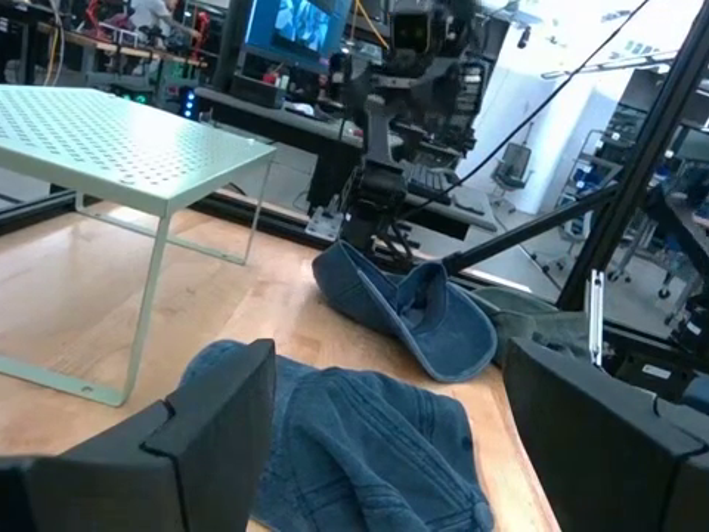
[request] Measure how much further back the spot at pixel (x=315, y=118) is relative to the spot at pixel (x=173, y=197). I need it in m. Use a full sentence.
[reply] Depth-wise, the spot at pixel (x=315, y=118) exceeds the spot at pixel (x=173, y=197) by 0.966 meters.
[request] The spot at pixel (x=505, y=485) is how far from the camera? I need it in m. Use a full sentence.
[reply] The image puts the spot at pixel (x=505, y=485) at a depth of 0.373 meters.
[request] Next, the distance between the spot at pixel (x=173, y=197) and the spot at pixel (x=362, y=284). I need it in m. Use a full sentence.
[reply] The vector from the spot at pixel (x=173, y=197) to the spot at pixel (x=362, y=284) has a length of 0.259 meters.
[request] depth from camera for the spot at pixel (x=362, y=284)
I need it in m. Use a full sentence.
[reply] The image puts the spot at pixel (x=362, y=284) at a depth of 0.501 meters.
